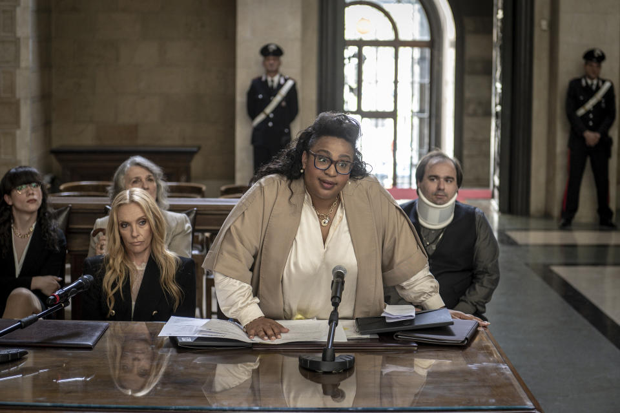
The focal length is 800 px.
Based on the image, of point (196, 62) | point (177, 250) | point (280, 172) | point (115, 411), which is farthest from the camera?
point (196, 62)

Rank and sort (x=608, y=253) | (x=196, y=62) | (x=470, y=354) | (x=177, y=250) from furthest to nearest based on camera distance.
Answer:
(x=196, y=62), (x=608, y=253), (x=177, y=250), (x=470, y=354)

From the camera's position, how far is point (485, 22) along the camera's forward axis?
12852 millimetres

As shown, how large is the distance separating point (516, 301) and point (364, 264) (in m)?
3.39

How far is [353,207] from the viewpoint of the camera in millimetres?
2809

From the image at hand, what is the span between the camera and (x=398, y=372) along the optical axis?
88.2 inches

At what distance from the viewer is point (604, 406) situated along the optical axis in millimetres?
3824

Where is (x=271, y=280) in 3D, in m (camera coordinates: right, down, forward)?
(-0.13, 0.26, 2.76)

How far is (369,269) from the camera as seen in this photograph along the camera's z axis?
2.78 meters

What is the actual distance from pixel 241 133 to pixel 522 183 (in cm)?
356

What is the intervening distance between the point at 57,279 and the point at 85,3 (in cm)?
820

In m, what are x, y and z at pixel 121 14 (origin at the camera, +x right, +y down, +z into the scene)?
(-2.67, -2.71, 11.30)

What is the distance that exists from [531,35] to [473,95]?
3.22m

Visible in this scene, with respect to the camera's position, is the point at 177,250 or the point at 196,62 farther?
the point at 196,62

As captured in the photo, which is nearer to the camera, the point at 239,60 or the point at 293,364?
the point at 293,364

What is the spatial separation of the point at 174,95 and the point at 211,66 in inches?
26.8

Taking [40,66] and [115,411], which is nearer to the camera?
[115,411]

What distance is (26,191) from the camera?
395 centimetres

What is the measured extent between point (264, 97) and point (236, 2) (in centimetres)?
239

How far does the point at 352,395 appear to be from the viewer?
6.74 ft

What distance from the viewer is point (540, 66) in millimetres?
9852

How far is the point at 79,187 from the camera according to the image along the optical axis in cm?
677

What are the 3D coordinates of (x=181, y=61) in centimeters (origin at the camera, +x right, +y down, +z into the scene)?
(-183, -207, 1140)
